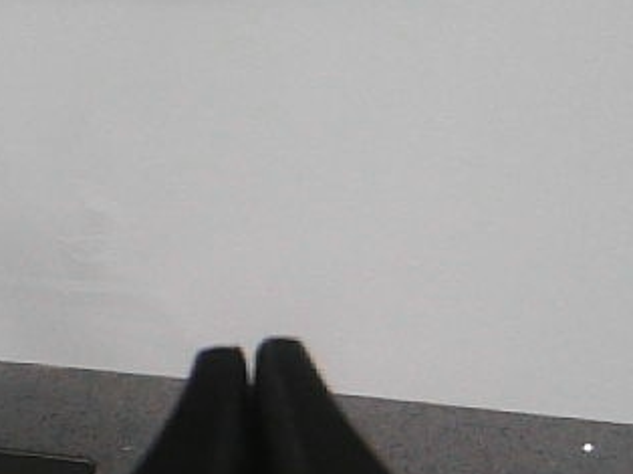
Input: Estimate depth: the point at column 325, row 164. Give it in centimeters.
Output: 56.5 cm, roughly.
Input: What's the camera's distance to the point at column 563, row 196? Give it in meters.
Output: Roughly 0.562 m from the viewpoint.
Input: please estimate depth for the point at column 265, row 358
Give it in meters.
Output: Around 0.111 m.
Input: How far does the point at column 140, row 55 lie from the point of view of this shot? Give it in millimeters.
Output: Maybe 552 mm.
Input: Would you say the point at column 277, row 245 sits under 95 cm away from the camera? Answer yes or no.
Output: Yes
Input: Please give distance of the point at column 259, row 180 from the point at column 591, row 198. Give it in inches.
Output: Looks like 7.3 in.
